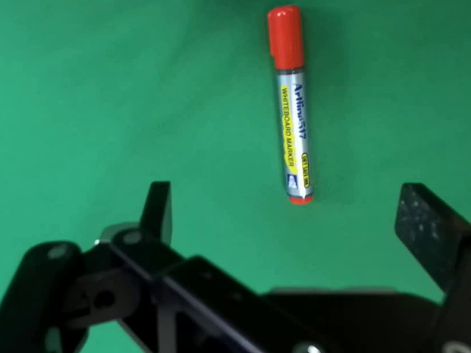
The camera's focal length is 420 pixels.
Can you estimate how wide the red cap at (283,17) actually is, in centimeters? 1.9 cm
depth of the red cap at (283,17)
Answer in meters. 0.250 m
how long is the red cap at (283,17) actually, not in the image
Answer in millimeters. 37 mm
